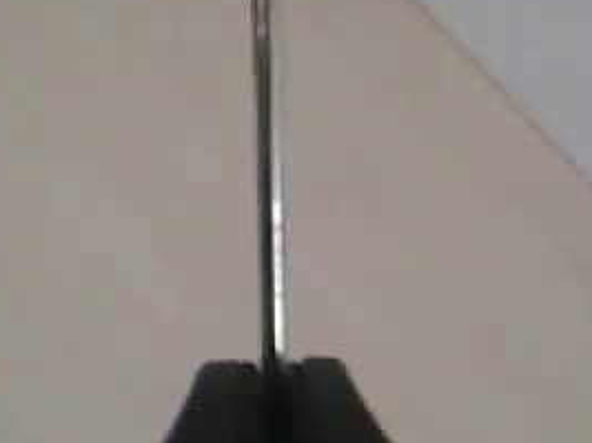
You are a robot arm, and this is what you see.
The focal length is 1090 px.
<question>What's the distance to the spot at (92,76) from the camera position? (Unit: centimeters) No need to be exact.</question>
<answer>Estimated at 35 centimeters.</answer>
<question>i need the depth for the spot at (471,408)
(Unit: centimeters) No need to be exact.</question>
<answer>Approximately 40 centimeters.</answer>
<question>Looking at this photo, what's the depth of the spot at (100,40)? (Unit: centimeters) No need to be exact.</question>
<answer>Around 35 centimeters.</answer>
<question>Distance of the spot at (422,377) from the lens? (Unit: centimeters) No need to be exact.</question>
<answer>39 centimeters, roughly.</answer>
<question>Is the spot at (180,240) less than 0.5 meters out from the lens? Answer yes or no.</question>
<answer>Yes.</answer>
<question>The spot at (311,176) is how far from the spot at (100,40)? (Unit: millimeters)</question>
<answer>roughly 89 millimeters</answer>
